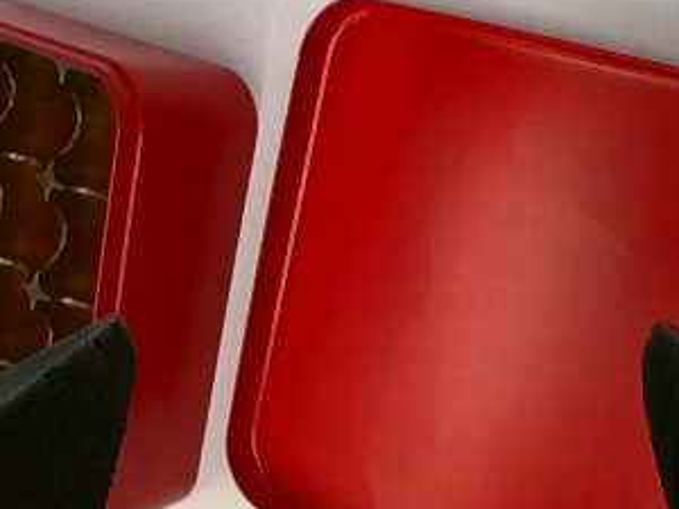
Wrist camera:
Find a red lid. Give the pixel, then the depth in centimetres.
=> (580, 354), 25.3cm
